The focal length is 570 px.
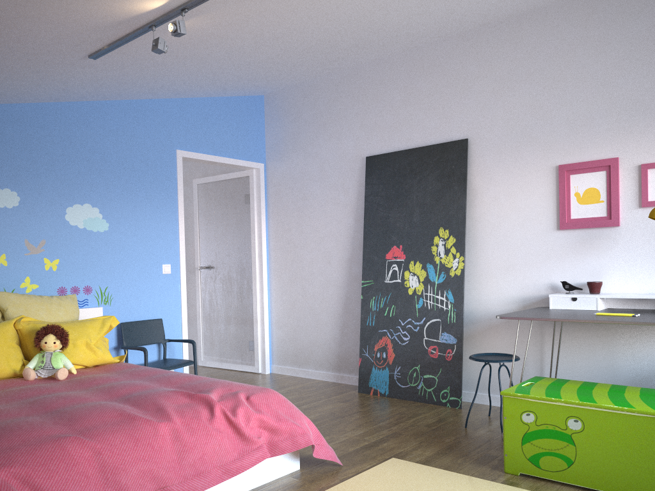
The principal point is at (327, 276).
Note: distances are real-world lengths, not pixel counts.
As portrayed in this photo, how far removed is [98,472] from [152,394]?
23.9 inches

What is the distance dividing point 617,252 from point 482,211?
98 centimetres

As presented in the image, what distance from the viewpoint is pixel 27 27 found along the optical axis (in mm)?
2436

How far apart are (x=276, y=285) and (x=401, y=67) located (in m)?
2.38

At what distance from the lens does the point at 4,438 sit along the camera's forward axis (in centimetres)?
216

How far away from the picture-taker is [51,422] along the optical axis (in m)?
2.35

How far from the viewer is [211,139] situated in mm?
5238

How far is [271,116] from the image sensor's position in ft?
18.7

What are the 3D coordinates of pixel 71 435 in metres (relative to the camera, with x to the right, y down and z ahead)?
(-1.00, 0.62, 2.22)

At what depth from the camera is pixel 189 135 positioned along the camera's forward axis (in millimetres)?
5052

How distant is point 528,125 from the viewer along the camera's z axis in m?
4.00

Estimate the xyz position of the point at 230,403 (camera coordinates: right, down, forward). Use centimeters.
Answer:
(-47, 61, 275)

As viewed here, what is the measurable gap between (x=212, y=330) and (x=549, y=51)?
13.7ft

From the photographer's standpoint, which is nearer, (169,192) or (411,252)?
(411,252)

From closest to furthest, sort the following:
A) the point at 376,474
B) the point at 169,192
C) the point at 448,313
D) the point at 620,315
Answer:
the point at 376,474 < the point at 620,315 < the point at 448,313 < the point at 169,192

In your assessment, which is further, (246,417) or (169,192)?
(169,192)

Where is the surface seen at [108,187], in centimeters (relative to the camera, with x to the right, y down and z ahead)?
(-173, -70, 447)

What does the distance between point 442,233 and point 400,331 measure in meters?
0.86

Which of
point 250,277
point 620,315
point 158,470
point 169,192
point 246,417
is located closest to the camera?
point 158,470

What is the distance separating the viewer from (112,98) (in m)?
4.44

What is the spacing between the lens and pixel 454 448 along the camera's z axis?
328 cm

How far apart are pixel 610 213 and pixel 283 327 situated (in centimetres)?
316

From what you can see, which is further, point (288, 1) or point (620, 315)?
point (620, 315)
